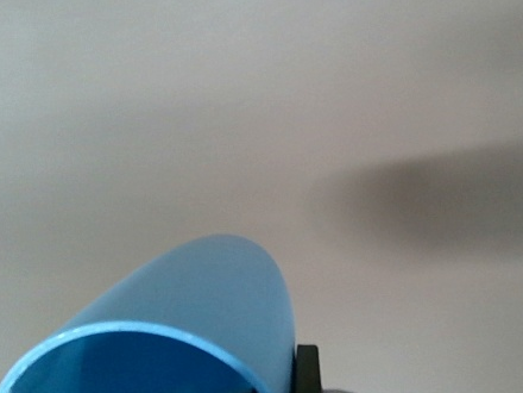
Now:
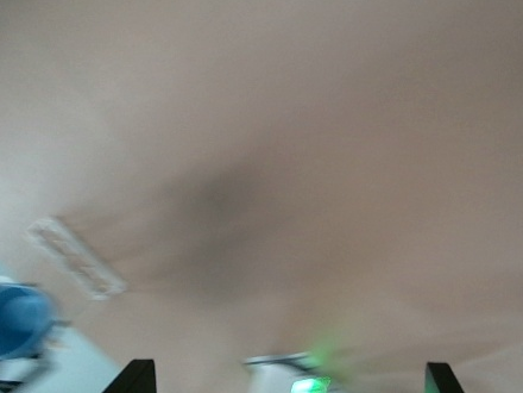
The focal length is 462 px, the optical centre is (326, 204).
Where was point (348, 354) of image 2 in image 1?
out of view
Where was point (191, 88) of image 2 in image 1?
out of view
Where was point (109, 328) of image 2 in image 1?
out of view
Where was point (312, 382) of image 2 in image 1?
out of view
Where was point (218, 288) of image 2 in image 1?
out of view
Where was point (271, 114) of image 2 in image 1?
out of view
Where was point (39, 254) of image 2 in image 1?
out of view
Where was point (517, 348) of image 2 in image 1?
out of view
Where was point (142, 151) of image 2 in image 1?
out of view
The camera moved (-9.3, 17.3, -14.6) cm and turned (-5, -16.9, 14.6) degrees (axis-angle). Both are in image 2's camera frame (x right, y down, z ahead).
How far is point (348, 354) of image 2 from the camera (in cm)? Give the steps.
Match in image 1: out of view, so can't triangulate
Estimated depth ≈ 94.7 cm
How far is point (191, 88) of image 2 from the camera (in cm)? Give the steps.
Match in image 1: out of view, so can't triangulate
Estimated depth ≈ 67.3 cm
